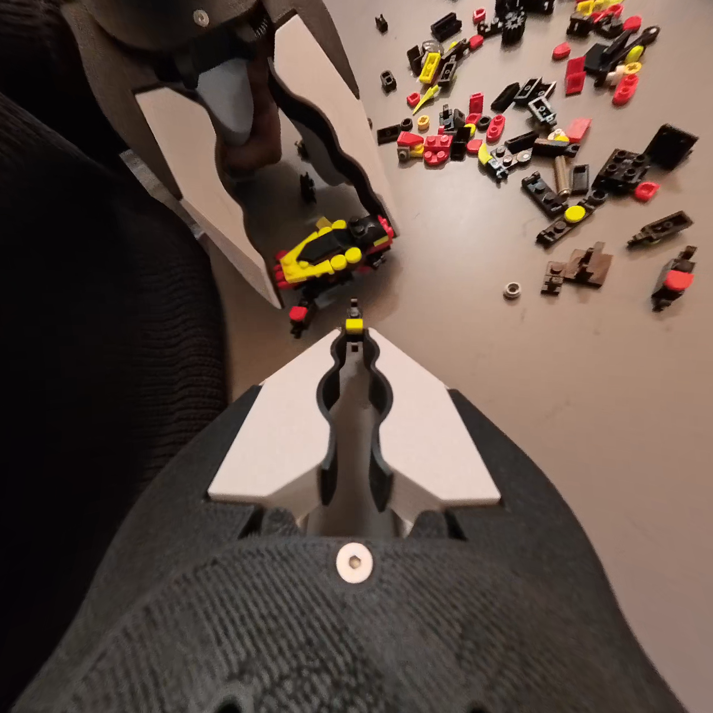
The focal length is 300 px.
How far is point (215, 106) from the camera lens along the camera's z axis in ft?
0.493

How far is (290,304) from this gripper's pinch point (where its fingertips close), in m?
0.065

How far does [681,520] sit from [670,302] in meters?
0.087

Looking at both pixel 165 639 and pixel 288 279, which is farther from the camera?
pixel 288 279

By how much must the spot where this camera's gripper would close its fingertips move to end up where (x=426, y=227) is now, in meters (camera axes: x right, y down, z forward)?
(0.042, -0.063, 0.027)

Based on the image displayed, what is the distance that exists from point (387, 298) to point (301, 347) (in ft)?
0.199

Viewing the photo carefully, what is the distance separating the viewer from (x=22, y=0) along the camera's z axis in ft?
0.600

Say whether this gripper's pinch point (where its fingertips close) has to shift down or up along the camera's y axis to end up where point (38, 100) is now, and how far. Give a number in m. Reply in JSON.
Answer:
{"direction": "up", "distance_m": 0.165}

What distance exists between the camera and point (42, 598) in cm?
13.0

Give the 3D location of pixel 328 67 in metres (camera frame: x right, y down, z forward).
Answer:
(-0.013, -0.133, 0.138)

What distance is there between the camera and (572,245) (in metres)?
0.151

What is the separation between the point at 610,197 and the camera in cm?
15.1

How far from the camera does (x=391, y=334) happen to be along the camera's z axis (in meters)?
0.170

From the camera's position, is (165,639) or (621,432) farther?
(621,432)

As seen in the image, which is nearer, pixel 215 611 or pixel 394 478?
pixel 215 611

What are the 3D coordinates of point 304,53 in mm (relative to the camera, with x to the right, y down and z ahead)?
(-23, -136, 134)

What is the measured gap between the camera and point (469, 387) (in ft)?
0.490

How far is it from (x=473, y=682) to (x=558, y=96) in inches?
10.13

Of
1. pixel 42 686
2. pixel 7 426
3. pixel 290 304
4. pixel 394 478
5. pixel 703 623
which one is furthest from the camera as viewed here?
pixel 290 304

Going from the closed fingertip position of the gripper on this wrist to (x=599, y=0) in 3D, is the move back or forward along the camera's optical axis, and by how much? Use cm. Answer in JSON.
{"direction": "forward", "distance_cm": 2.2}

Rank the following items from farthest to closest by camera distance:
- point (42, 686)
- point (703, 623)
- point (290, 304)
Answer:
point (290, 304)
point (703, 623)
point (42, 686)

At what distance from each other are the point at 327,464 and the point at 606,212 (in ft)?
0.599

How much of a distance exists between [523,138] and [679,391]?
14.9 centimetres

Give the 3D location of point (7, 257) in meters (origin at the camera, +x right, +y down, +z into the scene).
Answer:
(-0.165, -0.047, 0.142)

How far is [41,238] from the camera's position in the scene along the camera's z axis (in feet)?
0.517

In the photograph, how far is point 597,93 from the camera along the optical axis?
16.7 centimetres

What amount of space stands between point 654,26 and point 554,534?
26.7 centimetres
